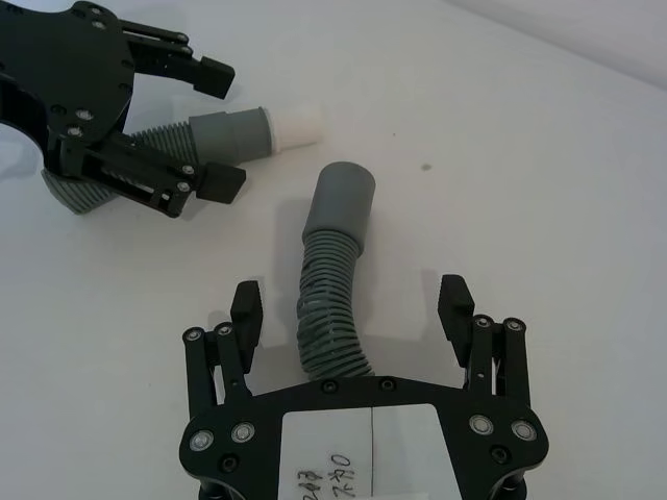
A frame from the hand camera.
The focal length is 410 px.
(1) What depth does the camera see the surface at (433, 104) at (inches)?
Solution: It's 10.5in away.
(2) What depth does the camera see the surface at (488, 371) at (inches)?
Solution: It's 5.2in away.
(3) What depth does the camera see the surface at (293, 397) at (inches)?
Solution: It's 4.4in away.
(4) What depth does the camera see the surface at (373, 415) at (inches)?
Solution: It's 4.2in away.
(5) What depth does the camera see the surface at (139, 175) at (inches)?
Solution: It's 5.9in away.
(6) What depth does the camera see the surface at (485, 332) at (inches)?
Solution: It's 5.8in away.
